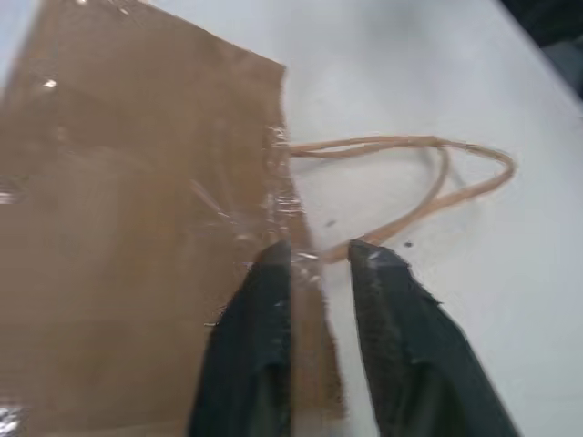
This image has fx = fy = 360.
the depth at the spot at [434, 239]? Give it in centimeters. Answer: 16.6
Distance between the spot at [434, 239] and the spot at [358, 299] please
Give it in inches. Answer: 3.8
